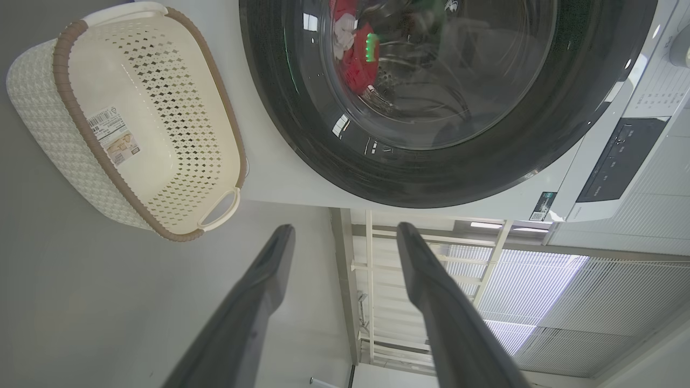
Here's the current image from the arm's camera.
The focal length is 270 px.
* **point (487, 246) depth value:** 143 cm.
* **d(point (487, 246), point (547, 331)):** 90 cm.
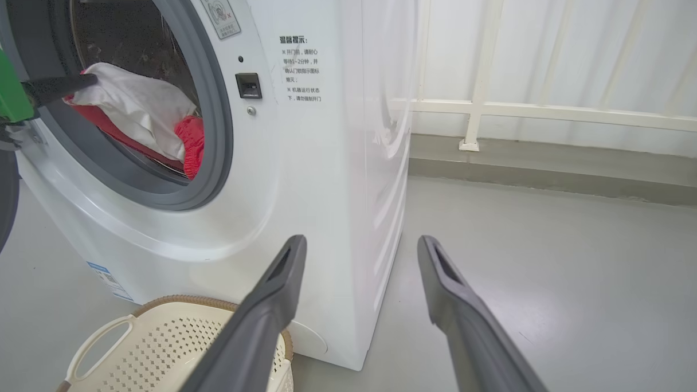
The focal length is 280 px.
* **point (270, 198) depth value:** 30 cm.
* **d(point (187, 113), point (454, 87)):** 87 cm.
